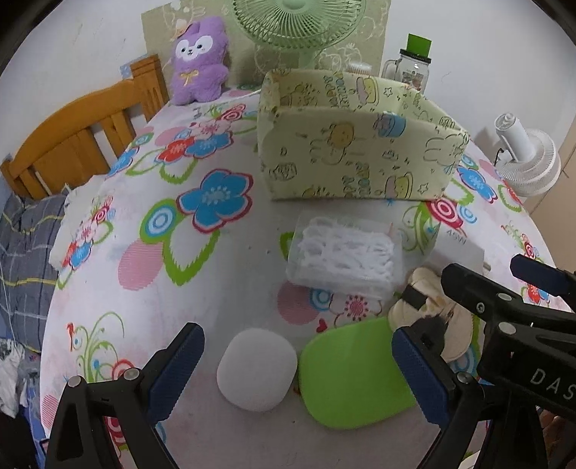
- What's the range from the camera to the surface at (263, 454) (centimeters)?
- That's 10.1 centimeters.
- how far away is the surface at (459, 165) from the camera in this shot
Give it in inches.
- Approximately 11.6 inches.
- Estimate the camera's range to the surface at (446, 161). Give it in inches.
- The camera is 7.3 inches from the surface at (446, 161).
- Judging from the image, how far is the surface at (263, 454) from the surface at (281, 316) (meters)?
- I get 0.104 meters.
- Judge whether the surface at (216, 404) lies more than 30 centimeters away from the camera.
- No.
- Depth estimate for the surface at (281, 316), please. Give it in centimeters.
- The depth is 16.3 centimeters.
